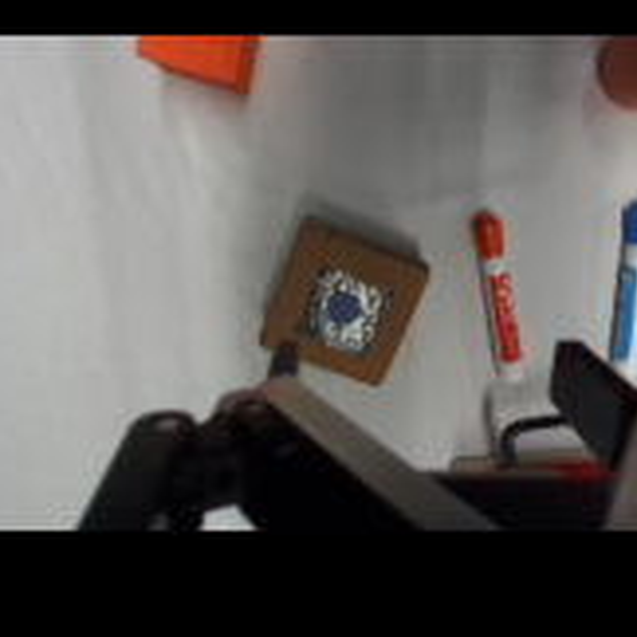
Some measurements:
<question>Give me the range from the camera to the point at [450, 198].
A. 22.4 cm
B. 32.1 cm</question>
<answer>B. 32.1 cm</answer>
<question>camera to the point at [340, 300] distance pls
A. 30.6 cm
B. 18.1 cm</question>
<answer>A. 30.6 cm</answer>
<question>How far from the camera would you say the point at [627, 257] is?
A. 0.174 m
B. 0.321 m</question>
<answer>B. 0.321 m</answer>
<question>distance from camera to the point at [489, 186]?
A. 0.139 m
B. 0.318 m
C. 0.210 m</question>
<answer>B. 0.318 m</answer>
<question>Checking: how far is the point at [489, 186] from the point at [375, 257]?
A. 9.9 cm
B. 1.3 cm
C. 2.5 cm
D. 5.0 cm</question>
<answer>A. 9.9 cm</answer>
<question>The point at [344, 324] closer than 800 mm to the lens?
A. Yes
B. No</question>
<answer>A. Yes</answer>
